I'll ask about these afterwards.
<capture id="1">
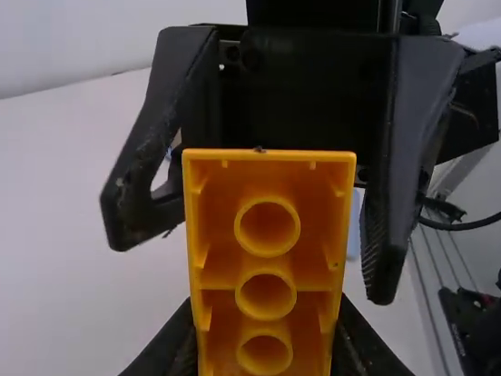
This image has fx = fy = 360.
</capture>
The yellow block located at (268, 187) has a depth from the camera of 0.07m.
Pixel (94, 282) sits 0.33m from the camera.
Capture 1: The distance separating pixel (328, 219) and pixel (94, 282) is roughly 0.31m.
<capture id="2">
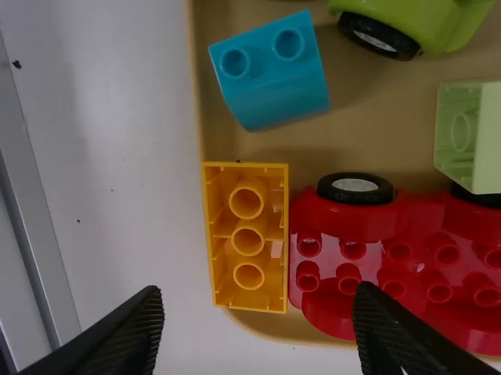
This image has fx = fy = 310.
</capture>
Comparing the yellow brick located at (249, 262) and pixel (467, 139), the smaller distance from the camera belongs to pixel (467, 139).
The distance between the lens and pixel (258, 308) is 0.13m.
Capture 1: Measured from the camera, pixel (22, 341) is 0.27m away.
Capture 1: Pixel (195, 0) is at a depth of 0.83m.
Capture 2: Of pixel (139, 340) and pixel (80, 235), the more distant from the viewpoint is pixel (80, 235).
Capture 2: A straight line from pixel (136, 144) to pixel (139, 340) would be 0.09m long.
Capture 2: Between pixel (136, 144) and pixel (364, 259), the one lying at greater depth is pixel (136, 144).
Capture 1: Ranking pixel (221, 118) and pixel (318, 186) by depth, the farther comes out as pixel (221, 118).
